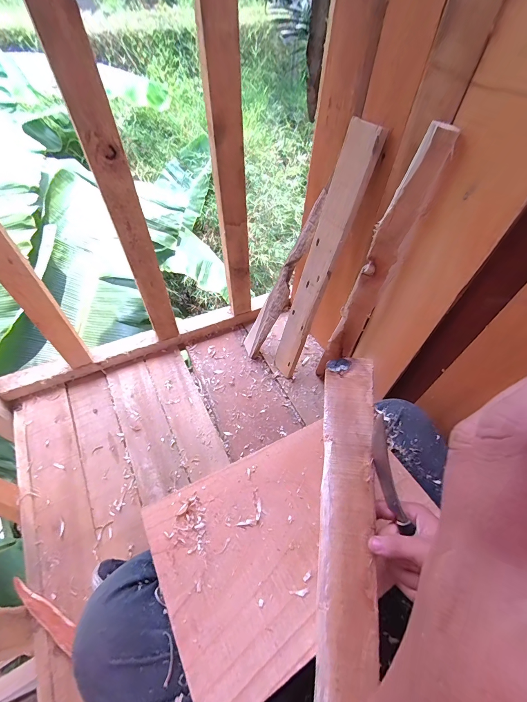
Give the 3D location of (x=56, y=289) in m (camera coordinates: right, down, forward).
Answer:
(-0.877, -0.263, 1.308)

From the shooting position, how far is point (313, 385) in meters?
0.74

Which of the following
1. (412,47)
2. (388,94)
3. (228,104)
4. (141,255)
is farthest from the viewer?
(141,255)

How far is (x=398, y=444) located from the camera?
0.46 meters

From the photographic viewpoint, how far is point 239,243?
2.167 feet

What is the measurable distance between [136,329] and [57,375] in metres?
0.65

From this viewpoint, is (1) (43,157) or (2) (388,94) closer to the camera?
(2) (388,94)

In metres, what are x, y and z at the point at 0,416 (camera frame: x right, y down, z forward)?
(-0.539, 0.133, 0.638)

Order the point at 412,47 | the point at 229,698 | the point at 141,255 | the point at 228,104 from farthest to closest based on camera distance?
1. the point at 141,255
2. the point at 228,104
3. the point at 412,47
4. the point at 229,698

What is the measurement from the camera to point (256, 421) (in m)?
0.69

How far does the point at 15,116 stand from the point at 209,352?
198.9 centimetres

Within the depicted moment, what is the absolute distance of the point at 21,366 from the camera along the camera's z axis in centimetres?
126.9

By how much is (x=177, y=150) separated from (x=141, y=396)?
2.46 meters

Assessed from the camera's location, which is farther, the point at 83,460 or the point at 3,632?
the point at 83,460

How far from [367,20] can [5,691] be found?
7.204ft

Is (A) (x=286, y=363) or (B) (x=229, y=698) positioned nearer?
(B) (x=229, y=698)

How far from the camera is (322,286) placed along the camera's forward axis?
0.58m

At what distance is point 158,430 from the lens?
2.173ft

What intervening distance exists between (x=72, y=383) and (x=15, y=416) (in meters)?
0.12

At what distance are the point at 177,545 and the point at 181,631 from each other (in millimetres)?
73

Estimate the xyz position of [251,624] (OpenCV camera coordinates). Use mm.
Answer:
(-12, 272, 304)

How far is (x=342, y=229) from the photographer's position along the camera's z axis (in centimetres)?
50.5

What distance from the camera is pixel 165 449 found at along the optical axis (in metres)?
0.64
